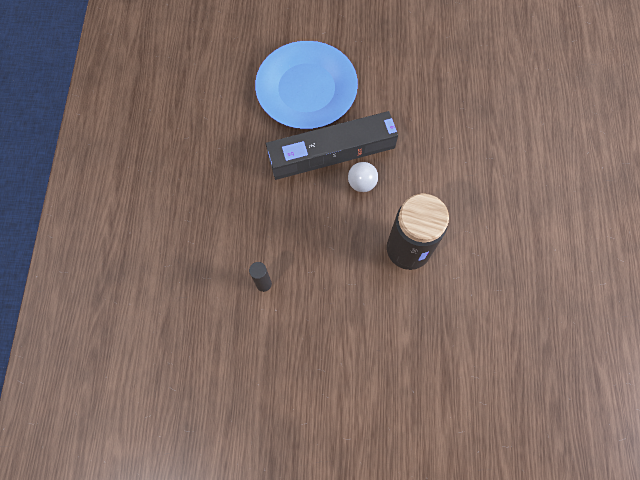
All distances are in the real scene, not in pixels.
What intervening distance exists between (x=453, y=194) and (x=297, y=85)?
0.292m

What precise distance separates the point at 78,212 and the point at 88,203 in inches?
0.74

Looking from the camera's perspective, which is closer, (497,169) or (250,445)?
(250,445)

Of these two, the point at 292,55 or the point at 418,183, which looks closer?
the point at 418,183

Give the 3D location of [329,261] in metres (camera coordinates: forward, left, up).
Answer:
(0.762, -0.013, -0.030)

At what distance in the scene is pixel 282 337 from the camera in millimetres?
730

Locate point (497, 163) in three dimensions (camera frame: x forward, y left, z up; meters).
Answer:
(0.808, -0.262, 0.113)

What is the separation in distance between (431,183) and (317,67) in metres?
0.258

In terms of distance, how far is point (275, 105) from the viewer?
0.830m

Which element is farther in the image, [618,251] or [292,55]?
[292,55]

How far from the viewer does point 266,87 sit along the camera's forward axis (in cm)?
84.0

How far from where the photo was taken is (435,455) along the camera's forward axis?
0.681m

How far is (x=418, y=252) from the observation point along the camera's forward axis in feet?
2.217

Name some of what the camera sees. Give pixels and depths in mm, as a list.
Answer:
- ball (363, 177): 758 mm
- plate (306, 84): 849 mm

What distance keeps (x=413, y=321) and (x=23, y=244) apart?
3.857 ft

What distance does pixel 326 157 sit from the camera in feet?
2.560

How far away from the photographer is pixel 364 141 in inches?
30.55

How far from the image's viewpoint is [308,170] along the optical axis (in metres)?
0.803
